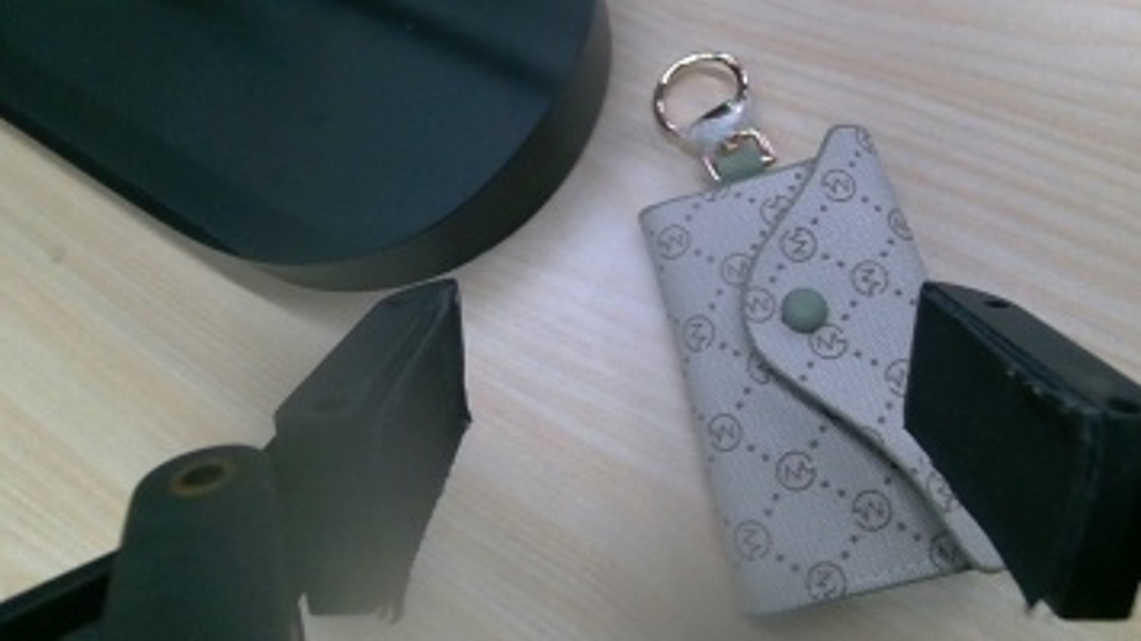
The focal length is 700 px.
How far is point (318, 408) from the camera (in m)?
0.07
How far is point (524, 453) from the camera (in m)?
0.18
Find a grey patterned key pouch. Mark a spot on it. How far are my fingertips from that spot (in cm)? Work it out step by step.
Where the fingertips would meet: at (678, 335), depth ≈ 11.2 cm
Grey patterned key pouch: at (786, 264), depth ≈ 16.1 cm
Forward = object depth - fingertip depth = 16.1 - 11.2 = 4.9 cm
Right of the fingertips ≈ 2.9 cm
Down from the fingertips ≈ -1.3 cm
Total distance = √(forward² + right² + down²) = √(4.9² + 2.9² + (-1.3)²) = 5.8 cm
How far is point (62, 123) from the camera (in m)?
0.24
